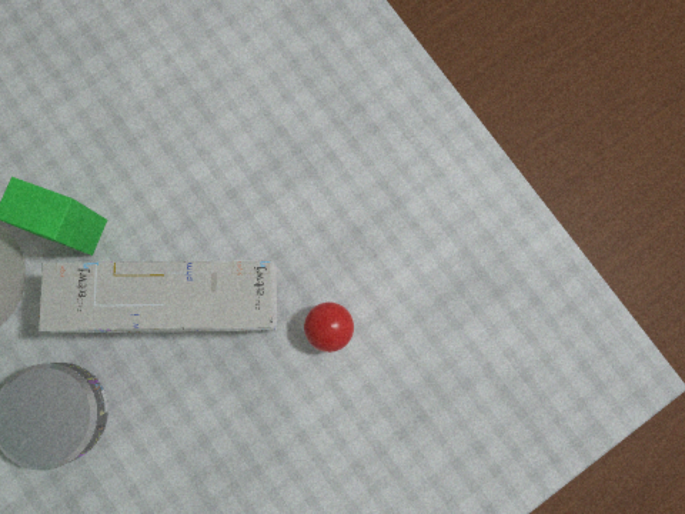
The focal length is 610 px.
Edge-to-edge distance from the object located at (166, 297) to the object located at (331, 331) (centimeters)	2.5
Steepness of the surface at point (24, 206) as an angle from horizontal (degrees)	0
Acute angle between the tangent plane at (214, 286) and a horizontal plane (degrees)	0
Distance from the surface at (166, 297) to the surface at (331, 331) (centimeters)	13.5
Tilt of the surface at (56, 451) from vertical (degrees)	90
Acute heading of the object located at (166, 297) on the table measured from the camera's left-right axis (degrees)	1
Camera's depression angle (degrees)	81
